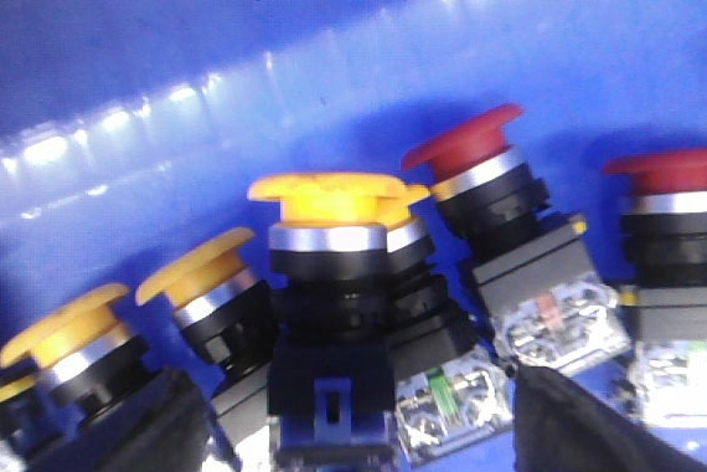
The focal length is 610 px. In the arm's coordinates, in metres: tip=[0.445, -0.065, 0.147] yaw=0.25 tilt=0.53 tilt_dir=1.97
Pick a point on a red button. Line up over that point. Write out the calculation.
Red button: at (470, 143)
Where the gripper would land: (352, 441)
Error right in the image: about 0.027 m
Error up in the image: about 0.072 m
Image right, in the arm's axes = (cos(yaw), sin(yaw)) = (cos(0.25), sin(0.25)) = (0.969, 0.247)
Image up, in the arm's axes = (-sin(yaw), cos(yaw)) = (-0.247, 0.969)
Move = error right * image right + error up * image up = 0.027 * (0.969, 0.247) + 0.072 * (-0.247, 0.969) = (0.008, 0.076) m
Target = tip + move = (0.445, -0.065) + (0.008, 0.076) = (0.453, 0.011) m
Distance to move = sqrt(0.008^2 + 0.076^2) = 0.076 m
Lined up before moving (within 0.02 m)? 0.076 >= 0.02, so no
